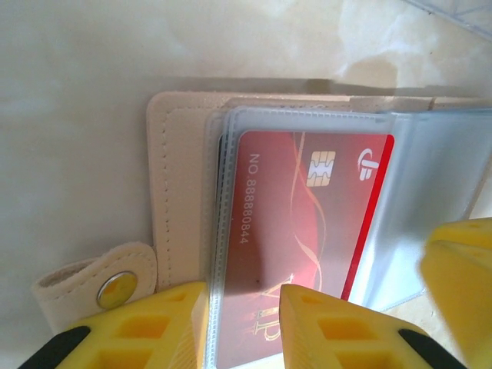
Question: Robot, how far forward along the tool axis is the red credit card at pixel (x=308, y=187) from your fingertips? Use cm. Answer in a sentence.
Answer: Counting only the direction the gripper points, the red credit card at pixel (x=308, y=187) is ahead of the jaw tips by 1.5 cm.

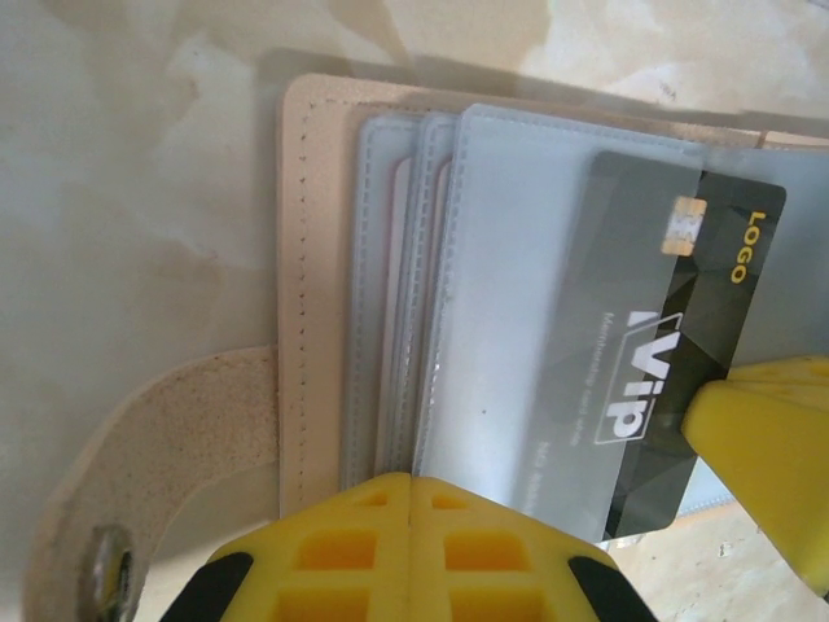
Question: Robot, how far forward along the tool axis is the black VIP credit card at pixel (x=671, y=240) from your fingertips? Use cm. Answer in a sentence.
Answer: Counting only the direction the gripper points, the black VIP credit card at pixel (x=671, y=240) is ahead of the jaw tips by 2.5 cm.

